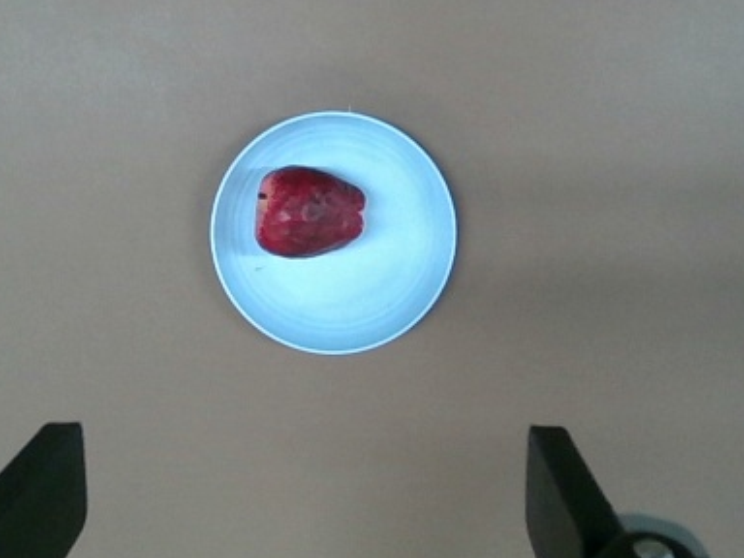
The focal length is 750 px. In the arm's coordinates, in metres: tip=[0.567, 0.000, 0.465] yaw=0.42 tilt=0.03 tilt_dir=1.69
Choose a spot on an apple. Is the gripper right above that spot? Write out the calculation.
Apple: pixel (310, 210)
Spot straight below the gripper: (336, 234)
Error right in the image: about -0.018 m
Error up in the image: about 0.020 m
Image right, in the arm's axes = (cos(yaw), sin(yaw)) = (cos(0.42), sin(0.42)) = (0.913, 0.408)
Image up, in the arm's axes = (-sin(yaw), cos(yaw)) = (-0.408, 0.913)
Move = error right * image right + error up * image up = -0.018 * (0.913, 0.408) + 0.020 * (-0.408, 0.913) = (-0.025, 0.011) m
Target = tip + move = (0.567, 0.000) + (-0.025, 0.011) = (0.542, 0.011) m
Length of the move = sqrt((-0.025)^2 + 0.011^2) = 0.027 m
Lined up (within 0.02 m)? 0.027 >= 0.02, so no
